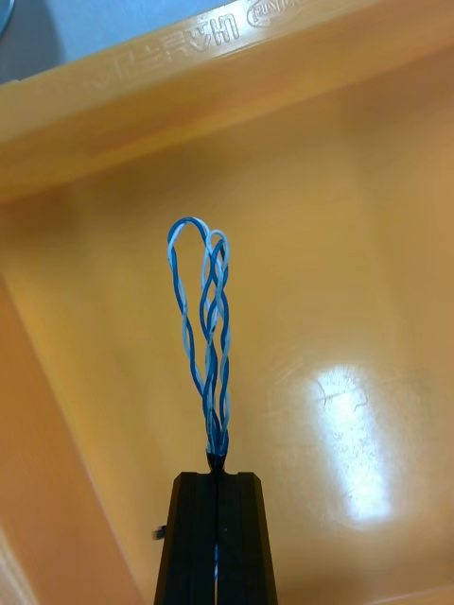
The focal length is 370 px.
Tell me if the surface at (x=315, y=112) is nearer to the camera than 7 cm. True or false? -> False
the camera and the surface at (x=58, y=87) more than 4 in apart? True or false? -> True
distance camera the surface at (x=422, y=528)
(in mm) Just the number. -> 225
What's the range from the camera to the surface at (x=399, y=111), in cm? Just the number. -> 18.0
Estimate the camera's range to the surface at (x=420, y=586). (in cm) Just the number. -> 23.2
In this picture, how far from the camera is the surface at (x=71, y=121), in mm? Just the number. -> 127
